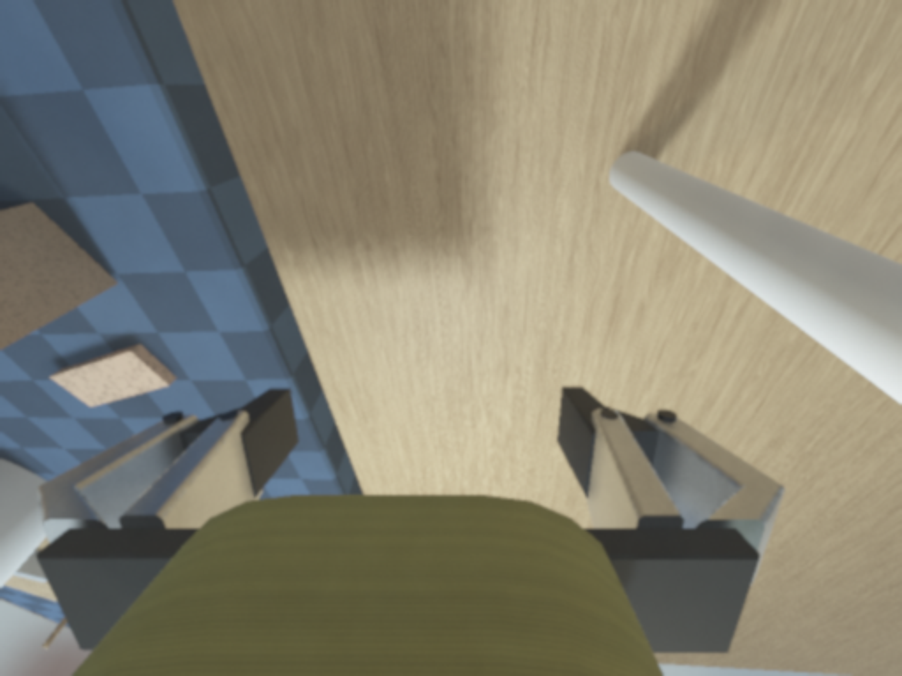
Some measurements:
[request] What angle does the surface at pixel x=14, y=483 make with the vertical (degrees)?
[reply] 5
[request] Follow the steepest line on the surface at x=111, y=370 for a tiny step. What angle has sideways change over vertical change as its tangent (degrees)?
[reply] 90
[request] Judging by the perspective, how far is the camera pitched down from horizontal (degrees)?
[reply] 53
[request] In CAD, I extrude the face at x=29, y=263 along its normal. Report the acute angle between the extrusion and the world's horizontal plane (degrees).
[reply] 0
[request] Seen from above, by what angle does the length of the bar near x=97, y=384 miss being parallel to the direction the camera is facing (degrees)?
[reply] 66
